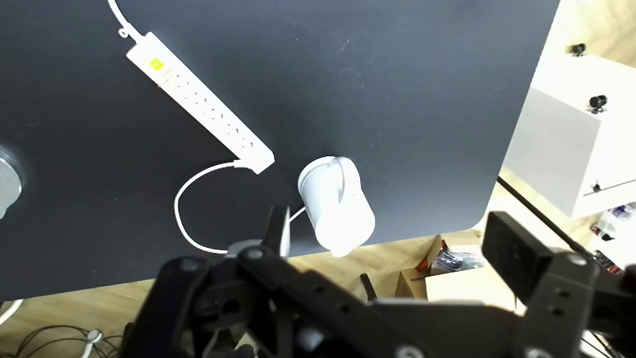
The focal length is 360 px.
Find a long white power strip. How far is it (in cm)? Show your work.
Position in the image: (153, 57)
Endpoints: (174, 99), (195, 76)
Apparent size = sqrt((195 - 174)^2 + (99 - 76)^2) = 31 px
True size ≈ 5.9 cm
Depth = focal length * true size / apparent size = 360 * 5.9 / 31 = 68.5 cm
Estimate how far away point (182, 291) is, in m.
0.095
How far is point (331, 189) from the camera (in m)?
0.738
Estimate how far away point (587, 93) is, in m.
1.411
